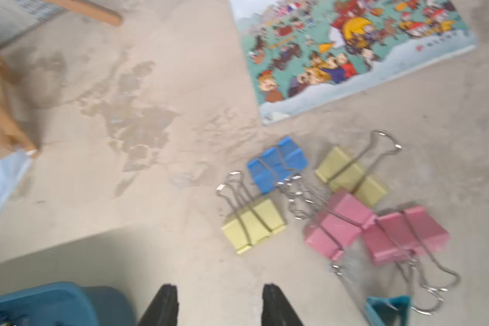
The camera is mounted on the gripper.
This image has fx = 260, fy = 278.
**Question:** If the yellow binder clip at pixel (x=255, y=220) slid into the book, which way would the book get knocked from the camera's view, left or right?
**Answer:** right

**Question:** In top-left-origin pixel coordinates, would checking whether the y of the yellow binder clip at pixel (x=255, y=220) is below the y of the blue binder clip at pixel (x=281, y=160) numerically return true?
**Answer:** no

**Question:** Nudging the book so it sits nearer the image's vertical centre line means moving it which way, right or left?
**Answer:** left

**Question:** If a scanner read this picture from top to bottom, which of the yellow binder clip at pixel (x=255, y=220) or the book would get scanned last?
**Answer:** the yellow binder clip

